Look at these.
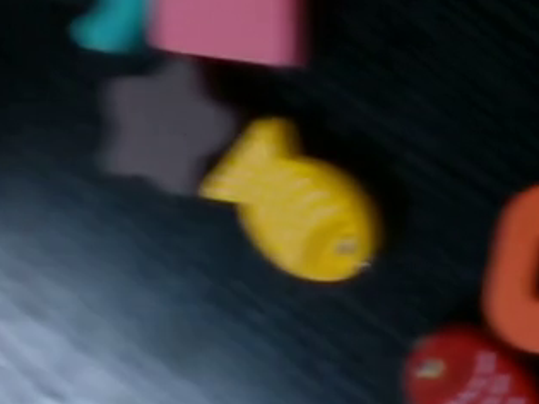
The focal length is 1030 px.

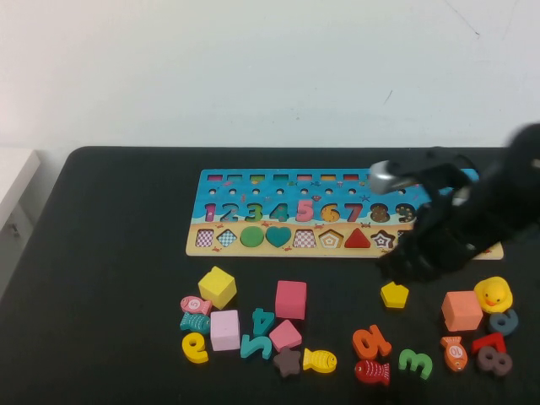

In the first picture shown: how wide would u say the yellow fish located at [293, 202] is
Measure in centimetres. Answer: approx. 3 centimeters
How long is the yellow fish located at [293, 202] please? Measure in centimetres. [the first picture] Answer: approx. 5 centimeters
